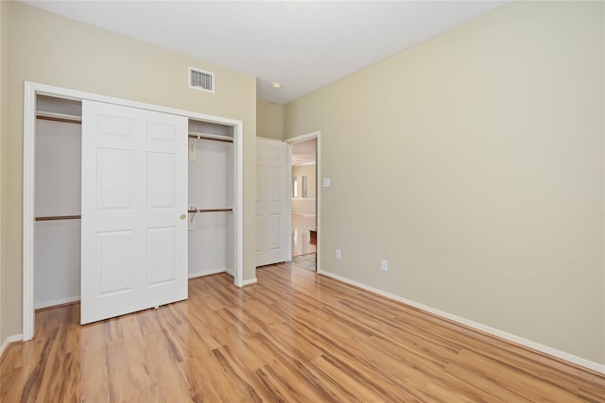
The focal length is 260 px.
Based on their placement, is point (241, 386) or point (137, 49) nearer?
point (241, 386)

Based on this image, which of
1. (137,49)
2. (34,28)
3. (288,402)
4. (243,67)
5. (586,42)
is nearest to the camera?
(288,402)

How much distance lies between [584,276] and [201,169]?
4026 mm

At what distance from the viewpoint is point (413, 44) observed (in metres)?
2.79

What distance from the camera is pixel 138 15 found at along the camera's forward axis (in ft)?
7.65

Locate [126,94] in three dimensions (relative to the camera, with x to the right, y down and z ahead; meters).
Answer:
(-1.75, -1.06, 2.63)

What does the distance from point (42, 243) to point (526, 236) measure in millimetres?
4482

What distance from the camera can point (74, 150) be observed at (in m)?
2.80

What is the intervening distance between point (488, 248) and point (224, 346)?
2.37m

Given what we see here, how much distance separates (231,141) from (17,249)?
2.45 meters

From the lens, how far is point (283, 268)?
13.9 ft

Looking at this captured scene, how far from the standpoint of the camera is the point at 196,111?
3.07 m

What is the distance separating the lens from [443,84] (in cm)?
258

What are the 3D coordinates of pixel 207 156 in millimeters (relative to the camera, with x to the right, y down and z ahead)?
(-1359, -649, 3777)

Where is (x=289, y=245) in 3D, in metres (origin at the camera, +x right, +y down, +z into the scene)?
(-0.22, 0.78, 4.64)

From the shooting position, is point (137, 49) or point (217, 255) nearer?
point (137, 49)

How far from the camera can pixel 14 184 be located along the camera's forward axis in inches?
83.0

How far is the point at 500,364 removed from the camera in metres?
1.89

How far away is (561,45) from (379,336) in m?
2.63

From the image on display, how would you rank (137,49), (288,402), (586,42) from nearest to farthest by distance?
1. (288,402)
2. (586,42)
3. (137,49)

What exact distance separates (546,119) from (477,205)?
802 millimetres

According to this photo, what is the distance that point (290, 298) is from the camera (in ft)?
10.00

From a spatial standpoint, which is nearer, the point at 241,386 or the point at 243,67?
the point at 241,386
